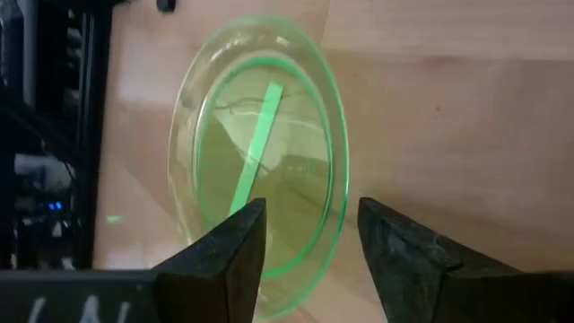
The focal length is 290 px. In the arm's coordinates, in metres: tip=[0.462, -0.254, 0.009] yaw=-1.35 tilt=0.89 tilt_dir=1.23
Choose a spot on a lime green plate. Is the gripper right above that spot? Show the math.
Lime green plate: at (260, 153)
Spot straight below the gripper: (331, 213)
Gap right in the picture ≈ -0.044 m
Gap up in the picture ≈ 0.027 m
Picture right, in the arm's axes = (cos(yaw), sin(yaw)) = (cos(-1.35), sin(-1.35)) = (0.219, -0.976)
Picture up, in the arm's axes = (-sin(yaw), cos(yaw)) = (0.976, 0.219)
Move = gap right × picture right + gap up × picture up = -0.044 × (0.219, -0.976) + 0.027 × (0.976, 0.219) = (0.017, 0.049) m
Goal = tip + move = (0.462, -0.254) + (0.017, 0.049) = (0.479, -0.205) m
Distance to move = √(0.017² + 0.049²) = 0.052 m
Lined up (within 0.02 m)? 0.052 ≥ 0.02, so no
